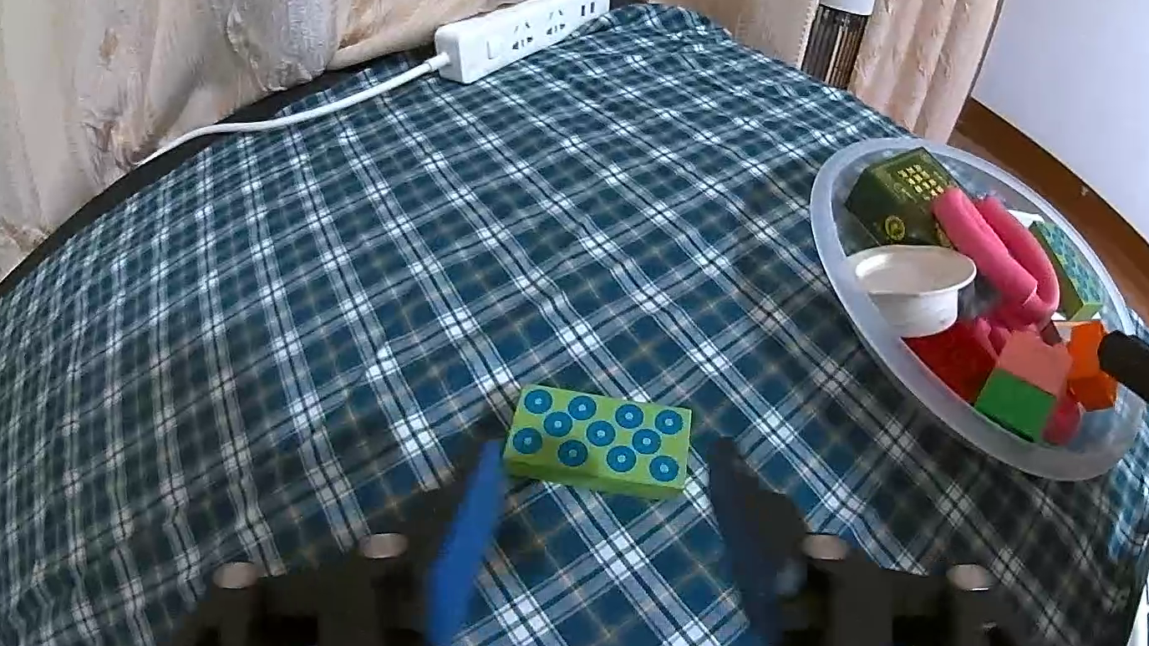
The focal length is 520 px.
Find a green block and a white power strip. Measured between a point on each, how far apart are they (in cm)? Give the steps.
Green block: at (572, 438), depth ≈ 16.7 cm
White power strip: at (480, 45), depth ≈ 34.2 cm
Gap in the image plane ≈ 25.5 cm
Depth gap = 34.2 - 16.7 = 17.5 cm
Distance = √(gap in the image plane² + depth gap²) = √(25.5² + 17.5²) = 30.9 cm
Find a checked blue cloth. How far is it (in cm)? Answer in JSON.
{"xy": [261, 351], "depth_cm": 19.9}
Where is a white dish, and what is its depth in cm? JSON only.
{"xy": [912, 283], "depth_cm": 19.2}
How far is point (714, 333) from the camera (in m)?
0.213
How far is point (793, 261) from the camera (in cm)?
23.9
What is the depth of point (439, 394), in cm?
18.9
